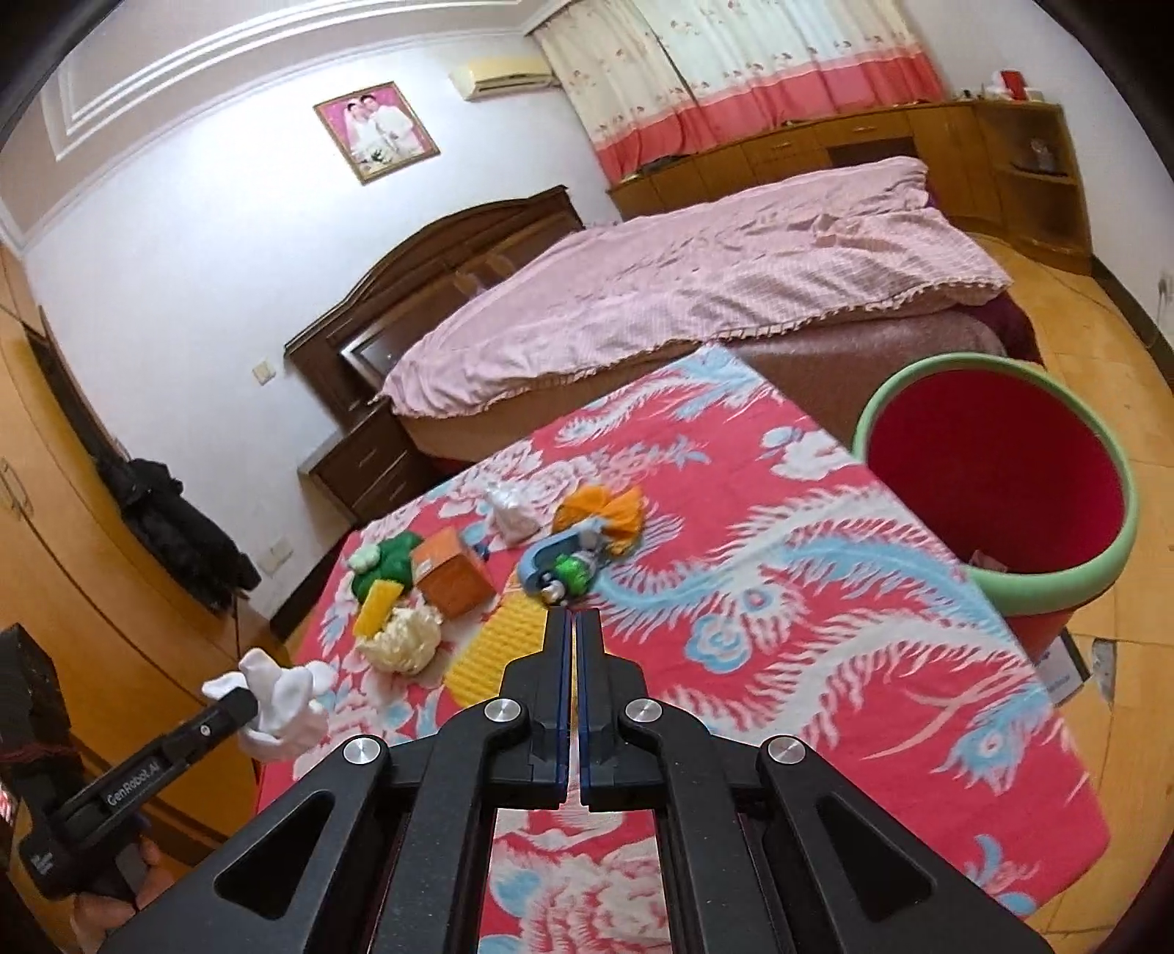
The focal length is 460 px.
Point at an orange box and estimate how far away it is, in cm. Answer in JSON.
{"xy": [450, 574], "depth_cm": 31.6}
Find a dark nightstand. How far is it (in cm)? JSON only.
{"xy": [373, 468], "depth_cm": 167.5}
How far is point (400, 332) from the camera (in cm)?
191.6
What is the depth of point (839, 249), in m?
0.567
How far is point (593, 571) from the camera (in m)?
0.294
